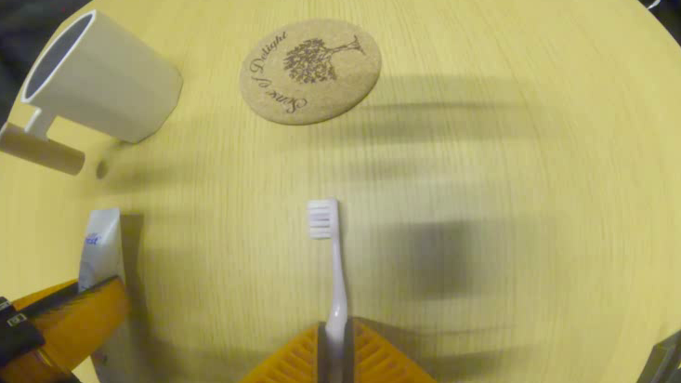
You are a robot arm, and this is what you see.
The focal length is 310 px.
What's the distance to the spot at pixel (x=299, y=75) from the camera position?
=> I'd estimate 0.188 m.
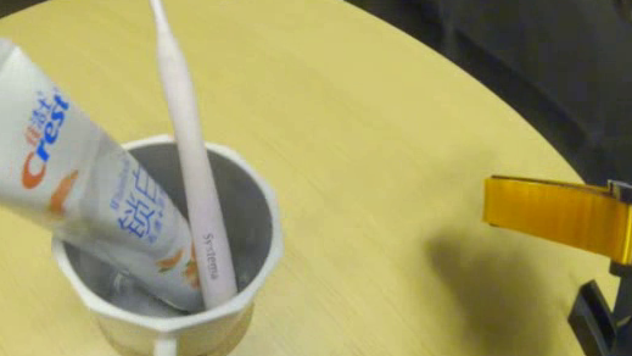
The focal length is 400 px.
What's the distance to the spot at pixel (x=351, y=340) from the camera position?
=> I'd estimate 0.241 m.
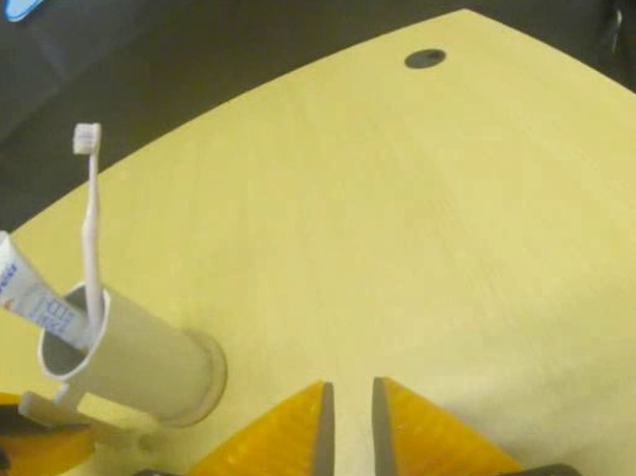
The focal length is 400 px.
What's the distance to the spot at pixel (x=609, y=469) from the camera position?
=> I'd estimate 0.129 m.
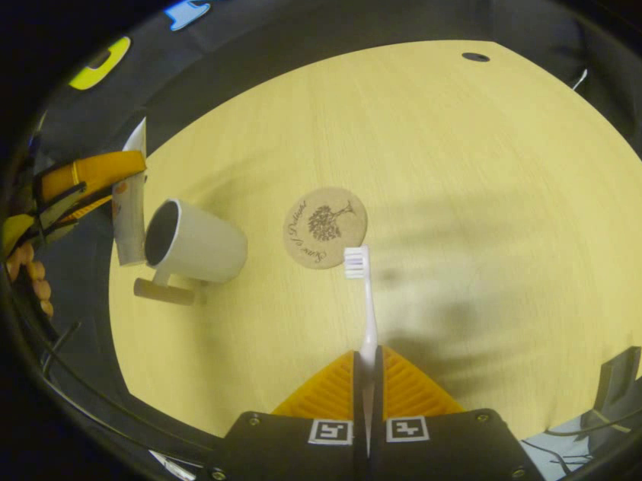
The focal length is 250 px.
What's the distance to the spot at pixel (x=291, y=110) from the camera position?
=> I'd estimate 0.383 m.
